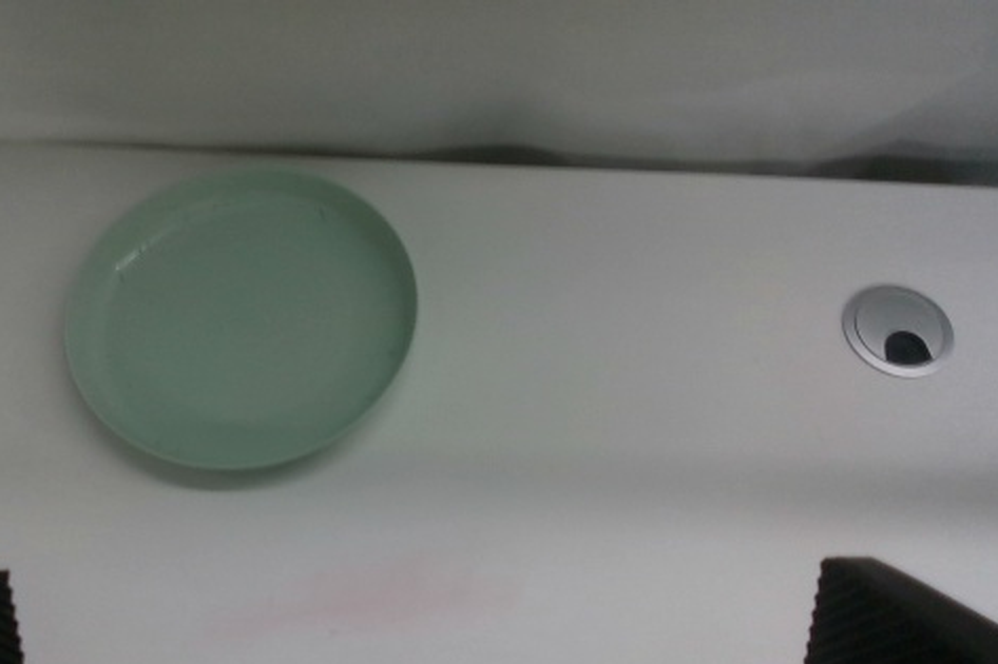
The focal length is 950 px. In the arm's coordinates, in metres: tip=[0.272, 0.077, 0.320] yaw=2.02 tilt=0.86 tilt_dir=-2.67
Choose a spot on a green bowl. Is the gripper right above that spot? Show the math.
Green bowl: pixel (239, 329)
Spot straight below the gripper: below the picture
Gap right in the picture: about -0.095 m
Gap up in the picture: about 0.252 m
Picture right, in the arm's axes = (cos(yaw), sin(yaw)) = (cos(2.02), sin(2.02)) = (-0.434, 0.901)
Picture up, in the arm's axes = (-sin(yaw), cos(yaw)) = (-0.901, -0.434)
Move = gap right * picture right + gap up * picture up = -0.095 * (-0.434, 0.901) + 0.252 * (-0.901, -0.434) = (-0.186, -0.195) m
Target = tip + move = (0.272, 0.077) + (-0.186, -0.195) = (0.086, -0.118) m
Distance to move = sqrt((-0.186)^2 + (-0.195)^2) = 0.269 m
Lined up (within 0.02 m)? 0.269 >= 0.02, so no
